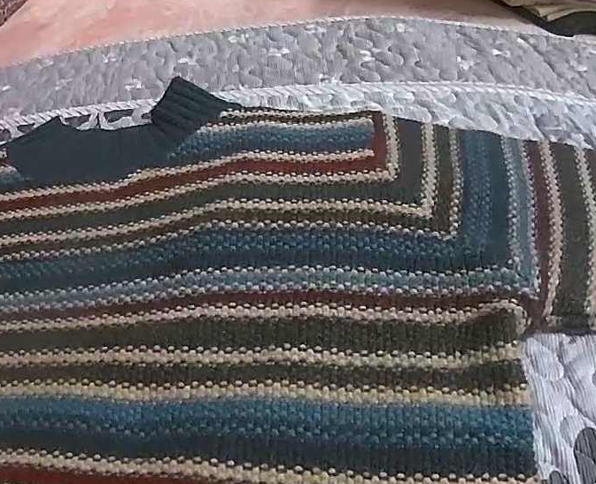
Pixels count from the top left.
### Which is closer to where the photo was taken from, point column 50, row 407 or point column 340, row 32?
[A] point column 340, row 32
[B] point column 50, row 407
B

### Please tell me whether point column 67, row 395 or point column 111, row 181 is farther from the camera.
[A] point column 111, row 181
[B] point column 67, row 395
A

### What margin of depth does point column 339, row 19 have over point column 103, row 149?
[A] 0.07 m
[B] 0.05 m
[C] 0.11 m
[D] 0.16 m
D

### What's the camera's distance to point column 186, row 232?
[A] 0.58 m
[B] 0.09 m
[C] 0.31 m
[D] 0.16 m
C

